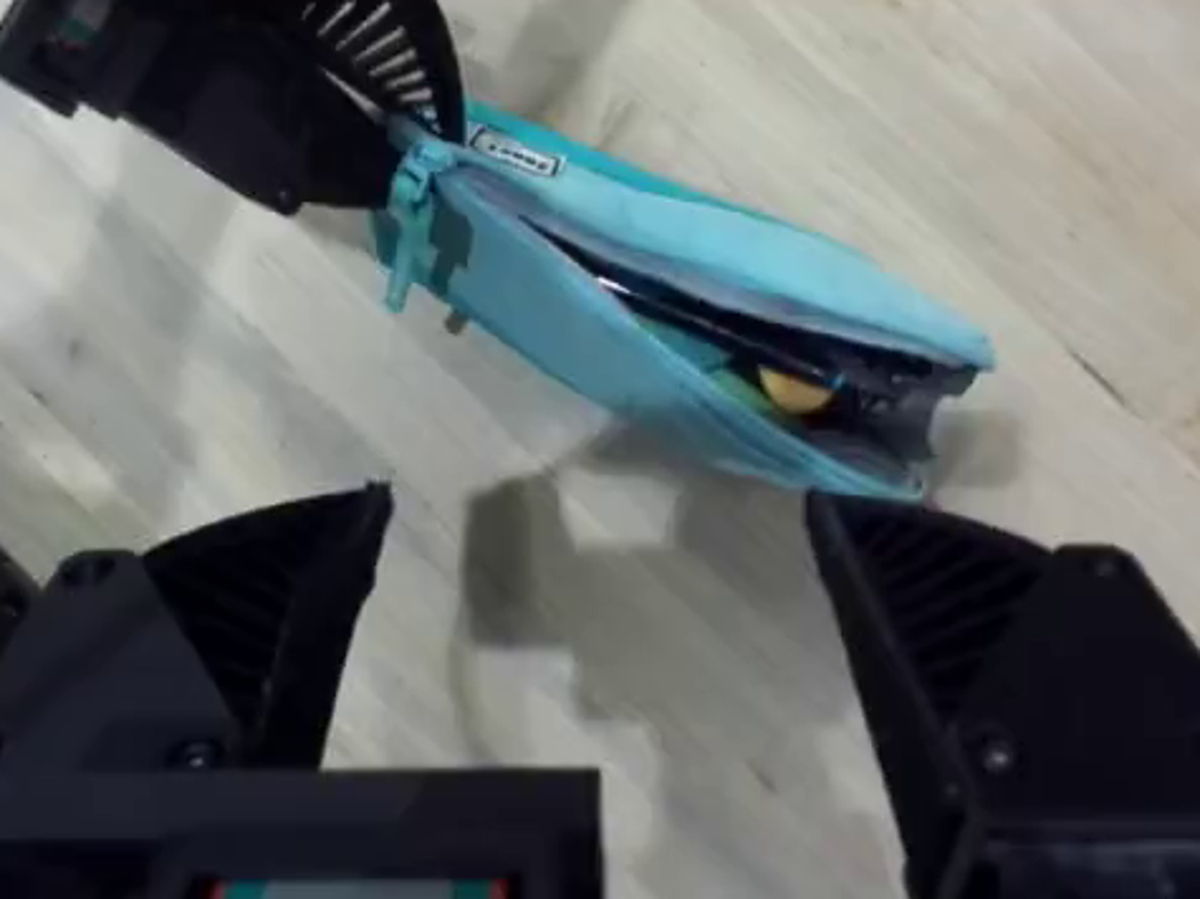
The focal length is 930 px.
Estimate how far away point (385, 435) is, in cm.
39.7
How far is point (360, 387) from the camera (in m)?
0.398
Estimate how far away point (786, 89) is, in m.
0.382
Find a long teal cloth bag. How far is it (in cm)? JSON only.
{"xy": [519, 208], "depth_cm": 29.4}
